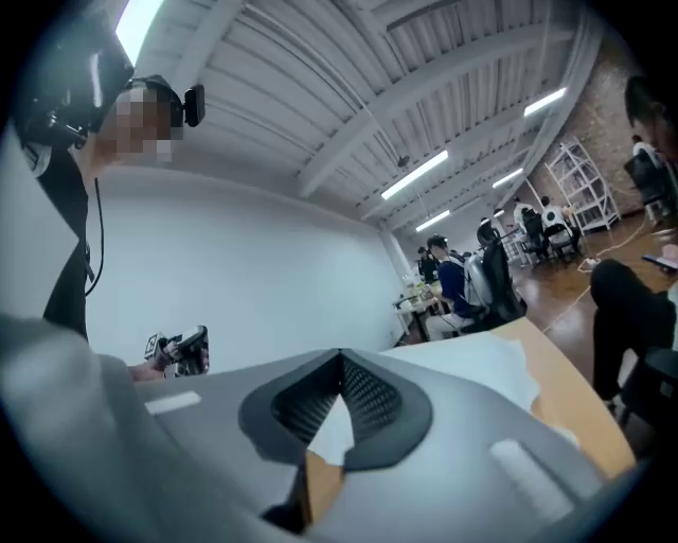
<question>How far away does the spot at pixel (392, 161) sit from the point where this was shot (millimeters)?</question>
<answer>about 2457 mm</answer>
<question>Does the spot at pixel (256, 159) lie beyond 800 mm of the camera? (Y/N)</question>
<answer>Y</answer>
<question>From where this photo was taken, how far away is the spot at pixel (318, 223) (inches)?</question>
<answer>about 95.5 in</answer>
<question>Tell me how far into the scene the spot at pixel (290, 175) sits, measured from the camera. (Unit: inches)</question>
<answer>about 80.7 in</answer>
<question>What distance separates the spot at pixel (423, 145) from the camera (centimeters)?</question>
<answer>about 221.8 cm</answer>
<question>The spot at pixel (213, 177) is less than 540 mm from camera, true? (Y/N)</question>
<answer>N</answer>
